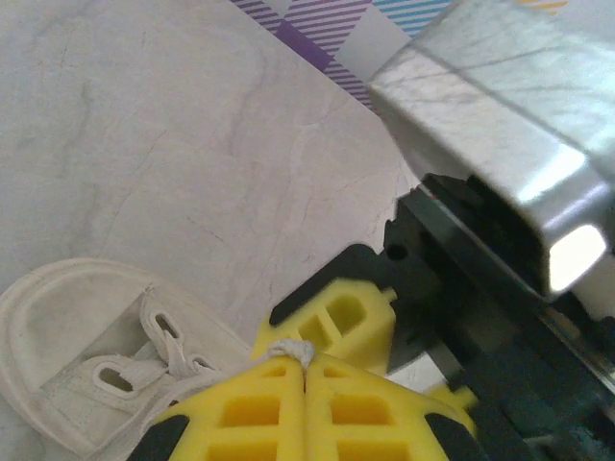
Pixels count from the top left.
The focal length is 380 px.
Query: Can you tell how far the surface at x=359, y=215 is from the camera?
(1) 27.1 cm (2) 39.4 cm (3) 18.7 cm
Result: 2
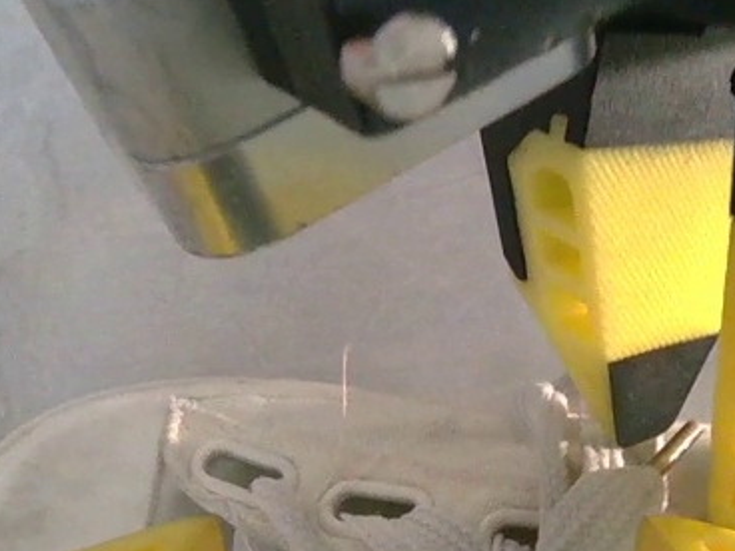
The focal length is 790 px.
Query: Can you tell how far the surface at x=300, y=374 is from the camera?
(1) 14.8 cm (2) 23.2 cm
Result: 2
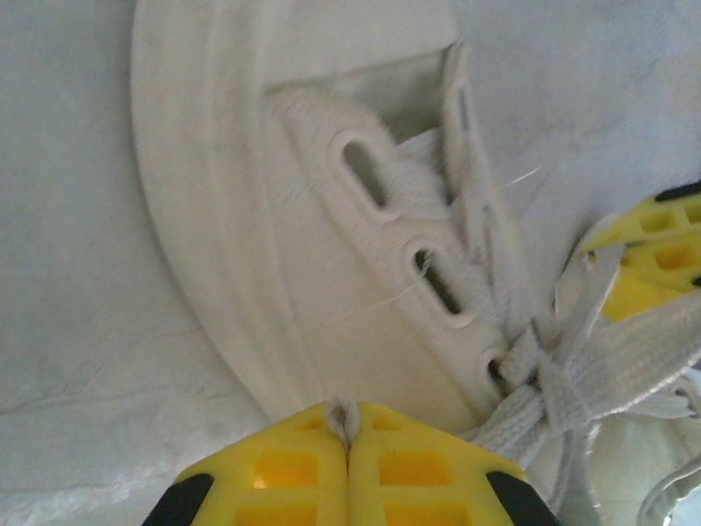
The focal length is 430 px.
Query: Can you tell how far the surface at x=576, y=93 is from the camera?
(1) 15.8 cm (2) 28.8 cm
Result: 2
